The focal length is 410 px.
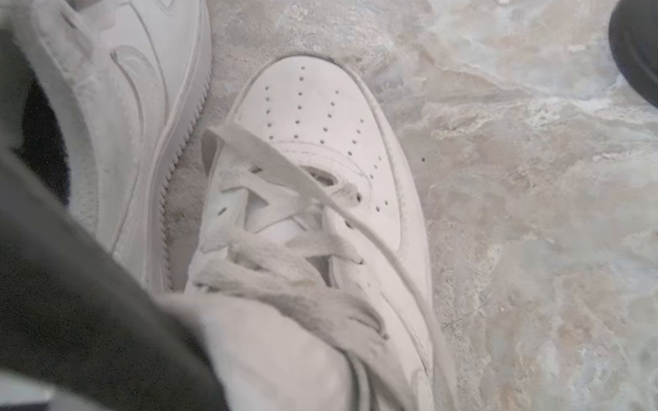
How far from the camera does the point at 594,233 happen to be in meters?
0.21

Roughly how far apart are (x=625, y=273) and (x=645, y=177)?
0.187 feet

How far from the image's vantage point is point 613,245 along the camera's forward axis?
20.8cm

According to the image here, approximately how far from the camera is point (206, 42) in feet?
0.81

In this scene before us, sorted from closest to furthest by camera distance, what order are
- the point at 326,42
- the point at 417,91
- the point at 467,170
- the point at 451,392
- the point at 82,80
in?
the point at 82,80
the point at 451,392
the point at 467,170
the point at 417,91
the point at 326,42

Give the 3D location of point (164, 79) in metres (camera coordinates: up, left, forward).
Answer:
(0.049, 0.072, 0.193)

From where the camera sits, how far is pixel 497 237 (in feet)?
0.70

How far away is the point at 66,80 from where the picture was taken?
0.425ft

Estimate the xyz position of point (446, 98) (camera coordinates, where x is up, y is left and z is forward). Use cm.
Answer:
(5.6, -7.0, 25.6)

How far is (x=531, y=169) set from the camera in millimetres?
231

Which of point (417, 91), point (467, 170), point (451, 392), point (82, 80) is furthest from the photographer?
point (417, 91)

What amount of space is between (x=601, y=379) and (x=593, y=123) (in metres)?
0.14

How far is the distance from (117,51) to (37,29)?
0.132ft

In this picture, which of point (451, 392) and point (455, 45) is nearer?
point (451, 392)

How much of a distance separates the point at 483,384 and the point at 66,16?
20.1cm

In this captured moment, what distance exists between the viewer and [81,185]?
13.3cm

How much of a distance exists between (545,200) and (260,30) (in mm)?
201

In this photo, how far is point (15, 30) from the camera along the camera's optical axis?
4.97 inches

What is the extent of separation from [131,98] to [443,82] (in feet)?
0.58

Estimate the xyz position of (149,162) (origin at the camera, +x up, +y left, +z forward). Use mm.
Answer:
(14, 70, 167)

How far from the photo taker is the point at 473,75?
26.3cm

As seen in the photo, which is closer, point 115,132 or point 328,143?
point 115,132

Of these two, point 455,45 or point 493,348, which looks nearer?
point 493,348
